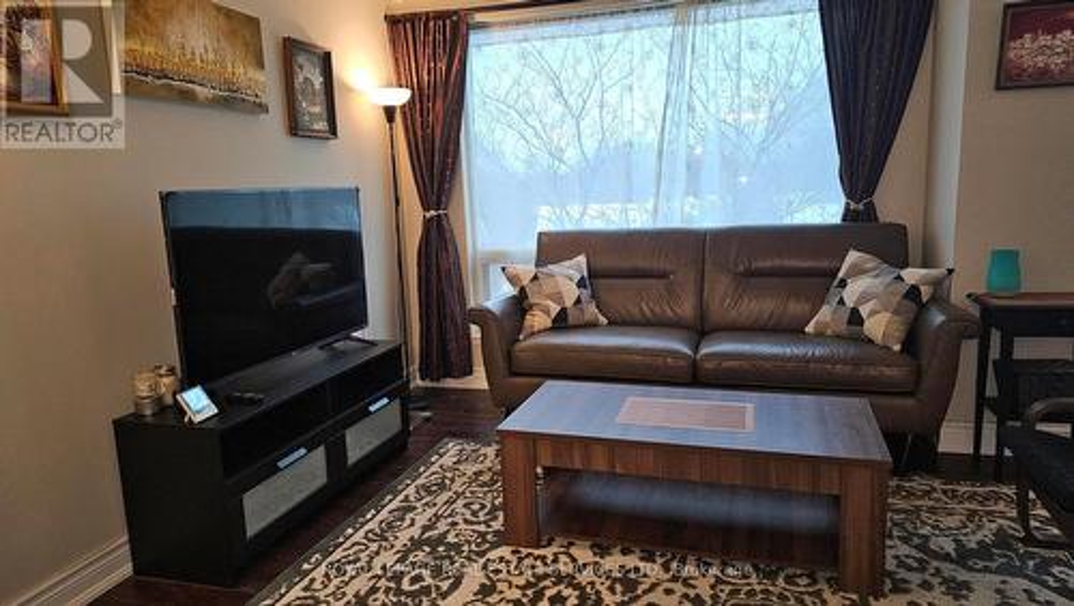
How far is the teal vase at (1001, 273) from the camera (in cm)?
270.9
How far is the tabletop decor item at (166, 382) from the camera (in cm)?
225.6
